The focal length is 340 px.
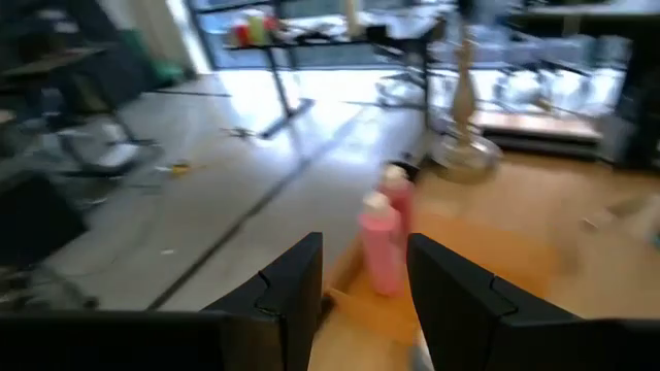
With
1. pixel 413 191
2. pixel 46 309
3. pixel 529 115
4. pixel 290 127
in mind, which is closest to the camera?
pixel 413 191

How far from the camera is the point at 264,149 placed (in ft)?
9.073

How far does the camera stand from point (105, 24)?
357.6 cm

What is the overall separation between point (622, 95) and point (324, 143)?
204.0 cm

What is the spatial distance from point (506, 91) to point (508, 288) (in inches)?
123.19

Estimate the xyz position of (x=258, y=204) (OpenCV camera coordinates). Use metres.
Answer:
(-0.487, 0.102, 2.177)

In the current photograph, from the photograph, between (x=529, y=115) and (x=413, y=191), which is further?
(x=529, y=115)

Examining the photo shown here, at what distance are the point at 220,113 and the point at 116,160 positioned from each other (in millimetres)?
1130

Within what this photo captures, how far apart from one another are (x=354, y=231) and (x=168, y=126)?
2.734 m

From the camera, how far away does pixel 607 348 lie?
0.037m

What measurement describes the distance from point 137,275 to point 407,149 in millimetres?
1869

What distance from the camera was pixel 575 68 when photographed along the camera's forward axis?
9.095ft

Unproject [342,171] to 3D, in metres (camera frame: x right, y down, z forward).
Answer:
(0.068, -0.120, 2.306)

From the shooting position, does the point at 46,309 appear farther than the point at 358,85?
No

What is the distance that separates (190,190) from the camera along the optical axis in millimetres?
2474

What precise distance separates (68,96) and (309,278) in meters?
4.134

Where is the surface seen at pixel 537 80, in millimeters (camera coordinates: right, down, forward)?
(1728, -912, 2791)

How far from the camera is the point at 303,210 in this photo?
204.2 centimetres

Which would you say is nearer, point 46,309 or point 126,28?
point 46,309

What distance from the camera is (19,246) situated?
2.046 meters

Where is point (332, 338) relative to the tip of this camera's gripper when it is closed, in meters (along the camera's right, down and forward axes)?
(-0.011, 0.183, 0.340)

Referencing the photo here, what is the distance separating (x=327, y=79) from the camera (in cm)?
381.2

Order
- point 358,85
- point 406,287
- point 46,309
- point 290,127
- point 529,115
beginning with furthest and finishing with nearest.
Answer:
point 358,85, point 290,127, point 46,309, point 529,115, point 406,287

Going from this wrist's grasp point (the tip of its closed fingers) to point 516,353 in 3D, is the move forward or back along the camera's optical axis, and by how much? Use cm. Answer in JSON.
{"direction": "back", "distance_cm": 5.8}

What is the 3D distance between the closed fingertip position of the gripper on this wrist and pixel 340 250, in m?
1.644

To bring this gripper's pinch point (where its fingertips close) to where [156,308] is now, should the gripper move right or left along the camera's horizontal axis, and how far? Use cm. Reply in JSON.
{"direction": "left", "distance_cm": 88.9}

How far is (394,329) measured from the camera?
41.5cm
